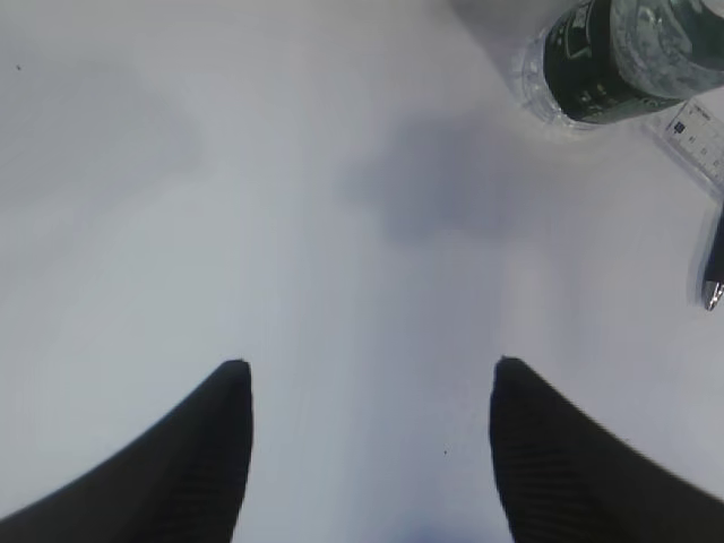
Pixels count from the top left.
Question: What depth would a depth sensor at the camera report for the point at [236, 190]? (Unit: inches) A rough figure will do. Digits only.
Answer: 11

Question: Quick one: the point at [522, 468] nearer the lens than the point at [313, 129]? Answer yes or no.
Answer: yes

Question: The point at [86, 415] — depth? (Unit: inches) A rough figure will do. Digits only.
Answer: 11

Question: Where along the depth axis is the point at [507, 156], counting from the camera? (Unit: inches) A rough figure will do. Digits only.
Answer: 12

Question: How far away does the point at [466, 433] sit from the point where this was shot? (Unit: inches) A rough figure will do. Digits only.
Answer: 12

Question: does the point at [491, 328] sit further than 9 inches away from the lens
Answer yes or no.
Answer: yes

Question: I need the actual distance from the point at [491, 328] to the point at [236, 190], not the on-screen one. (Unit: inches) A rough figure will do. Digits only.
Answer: 6

